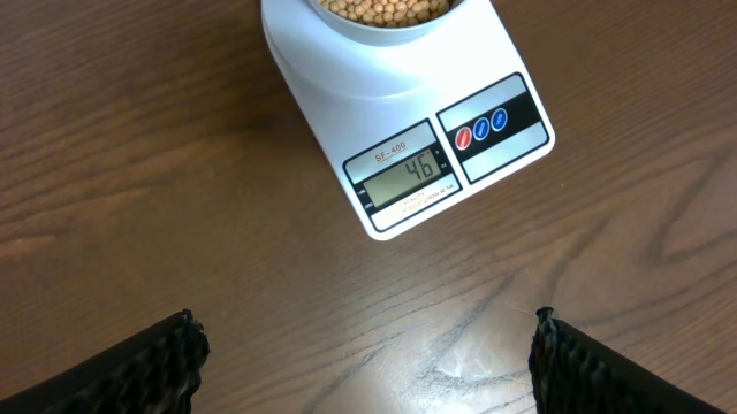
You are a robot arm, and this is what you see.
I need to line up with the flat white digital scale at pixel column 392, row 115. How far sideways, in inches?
right 0.6 in

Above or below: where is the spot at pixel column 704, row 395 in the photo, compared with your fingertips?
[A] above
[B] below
[B] below

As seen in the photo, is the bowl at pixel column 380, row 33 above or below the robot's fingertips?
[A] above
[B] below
[A] above

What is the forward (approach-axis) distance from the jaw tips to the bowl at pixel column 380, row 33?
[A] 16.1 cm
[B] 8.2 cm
[A] 16.1 cm

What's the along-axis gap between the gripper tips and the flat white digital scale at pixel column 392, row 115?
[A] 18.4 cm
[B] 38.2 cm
[A] 18.4 cm

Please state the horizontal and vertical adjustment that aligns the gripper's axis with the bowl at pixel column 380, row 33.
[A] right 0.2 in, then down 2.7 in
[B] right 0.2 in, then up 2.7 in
[B] right 0.2 in, then up 2.7 in

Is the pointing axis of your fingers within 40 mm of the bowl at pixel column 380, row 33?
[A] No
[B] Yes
[A] No

